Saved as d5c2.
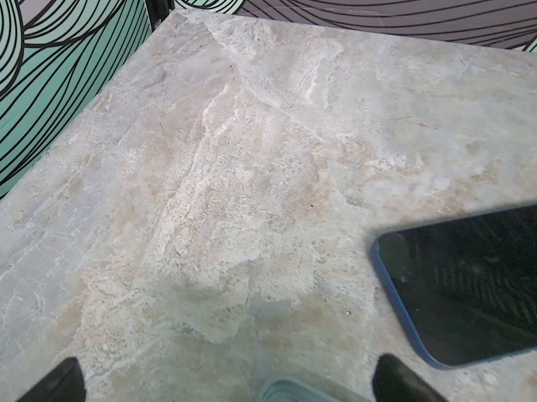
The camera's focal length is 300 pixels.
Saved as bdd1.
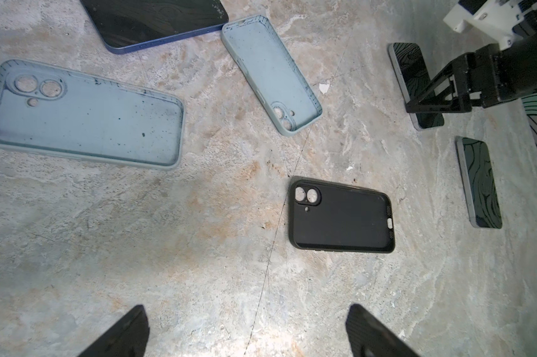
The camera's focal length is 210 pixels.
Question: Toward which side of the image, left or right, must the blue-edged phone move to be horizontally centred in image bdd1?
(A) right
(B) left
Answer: A

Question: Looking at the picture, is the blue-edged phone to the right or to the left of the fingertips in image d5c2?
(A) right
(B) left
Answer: A

